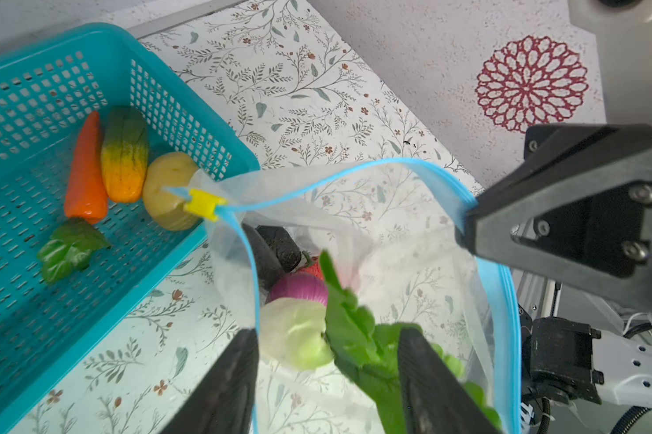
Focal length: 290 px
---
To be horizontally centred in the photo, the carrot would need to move right.
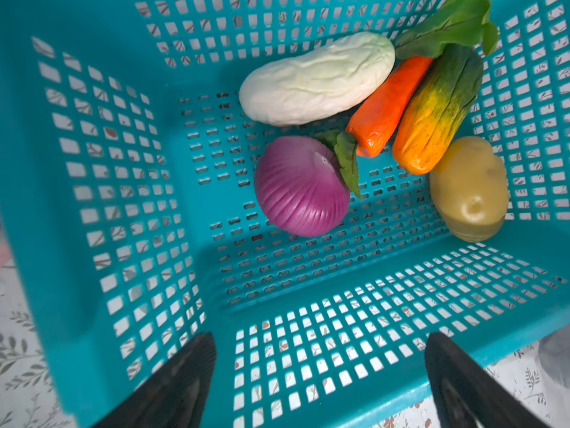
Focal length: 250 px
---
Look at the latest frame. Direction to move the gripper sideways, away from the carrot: left.
